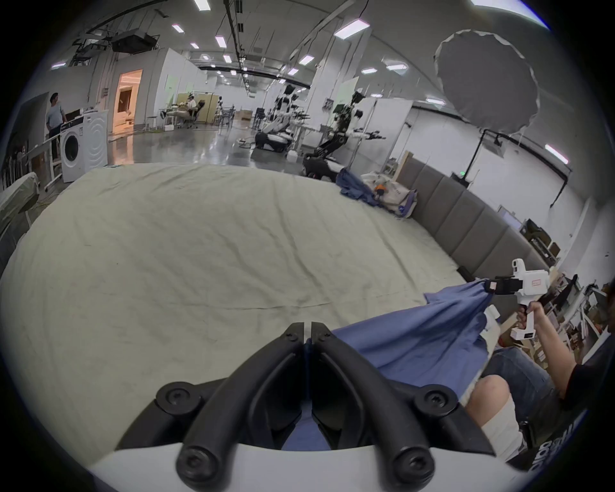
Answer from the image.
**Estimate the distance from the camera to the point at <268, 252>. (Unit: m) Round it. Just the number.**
0.40

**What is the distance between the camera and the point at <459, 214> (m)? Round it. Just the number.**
0.74

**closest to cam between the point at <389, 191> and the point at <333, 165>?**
point at <389, 191>

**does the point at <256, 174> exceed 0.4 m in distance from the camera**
Yes

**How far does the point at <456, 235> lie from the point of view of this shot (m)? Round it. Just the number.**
0.76

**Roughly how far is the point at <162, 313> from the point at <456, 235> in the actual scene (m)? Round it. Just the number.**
1.16

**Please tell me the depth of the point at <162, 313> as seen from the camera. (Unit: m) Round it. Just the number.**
0.21

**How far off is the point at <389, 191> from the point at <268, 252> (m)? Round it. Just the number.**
0.88

